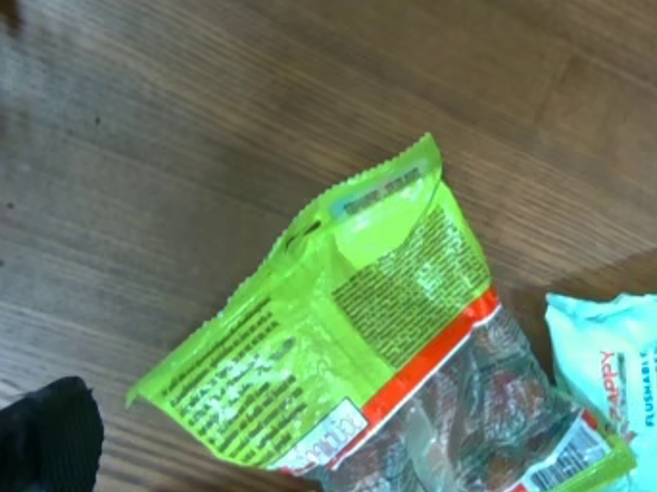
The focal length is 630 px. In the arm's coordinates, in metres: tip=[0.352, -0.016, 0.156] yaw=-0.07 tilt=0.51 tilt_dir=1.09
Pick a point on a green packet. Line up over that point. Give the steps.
Green packet: at (358, 381)
Going straight down, the gripper lands at: (327, 285)
Offset right in the picture ~ 0.010 m
Offset up in the picture ~ -0.033 m
Picture right, in the arm's axes = (cos(yaw), sin(yaw)) = (cos(-0.07), sin(-0.07)) = (0.998, -0.070)
Picture up, in the arm's axes = (-sin(yaw), cos(yaw)) = (0.070, 0.998)
Move = offset right * picture right + offset up * picture up = 0.010 * (0.998, -0.070) + (-0.033) * (0.070, 0.998) = (0.008, -0.034) m
Target = tip + move = (0.352, -0.016) + (0.008, -0.034) = (0.360, -0.050) m
Distance to move = sqrt(0.008**2 + (-0.034)**2) = 0.035 m
Lined up already (within 0.02 m)? 0.035 >= 0.02, so no
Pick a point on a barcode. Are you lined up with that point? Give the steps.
Barcode: at (584, 450)
Going straight down, the gripper lands at: (327, 285)
Offset right in the picture ~ 0.106 m
Offset up in the picture ~ -0.071 m
Picture right, in the arm's axes = (cos(yaw), sin(yaw)) = (cos(-0.07), sin(-0.07)) = (0.998, -0.070)
Picture up, in the arm's axes = (-sin(yaw), cos(yaw)) = (0.070, 0.998)
Move = offset right * picture right + offset up * picture up = 0.106 * (0.998, -0.070) + (-0.071) * (0.070, 0.998) = (0.101, -0.078) m
Target = tip + move = (0.352, -0.016) + (0.101, -0.078) = (0.453, -0.094) m
Distance to move = sqrt(0.101**2 + (-0.078)**2) = 0.128 m
Lined up (within 0.02 m)? 0.128 >= 0.02, so no
